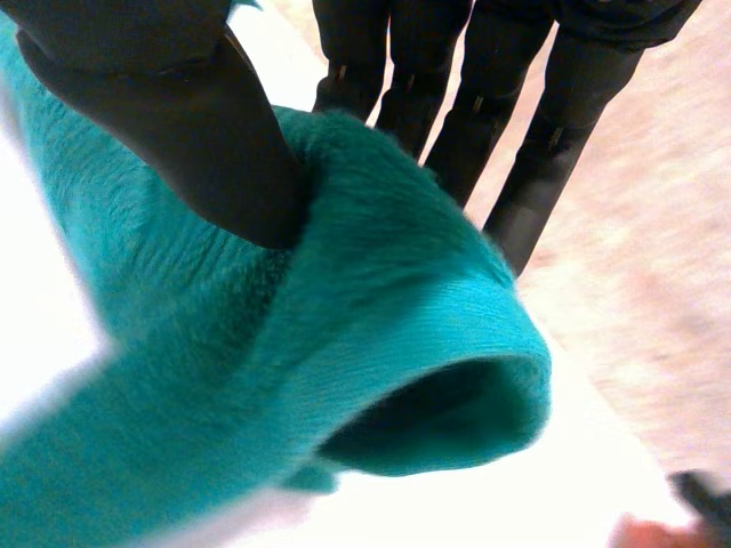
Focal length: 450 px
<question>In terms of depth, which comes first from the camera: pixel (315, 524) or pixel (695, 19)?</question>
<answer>Pixel (315, 524).</answer>
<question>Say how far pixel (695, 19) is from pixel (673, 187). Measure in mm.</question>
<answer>About 206 mm.</answer>
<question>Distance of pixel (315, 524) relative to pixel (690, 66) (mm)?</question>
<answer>About 675 mm.</answer>
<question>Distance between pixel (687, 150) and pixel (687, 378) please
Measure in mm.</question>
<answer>About 299 mm.</answer>
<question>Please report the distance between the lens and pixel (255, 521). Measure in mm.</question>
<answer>About 190 mm.</answer>
